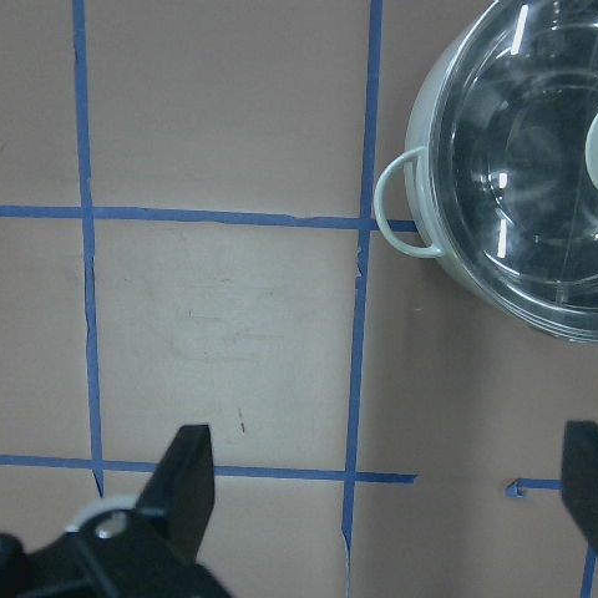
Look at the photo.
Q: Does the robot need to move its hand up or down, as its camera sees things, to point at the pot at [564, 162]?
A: Up
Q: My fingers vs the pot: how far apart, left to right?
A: Right 150 millimetres
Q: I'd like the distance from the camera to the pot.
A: Roughly 446 millimetres
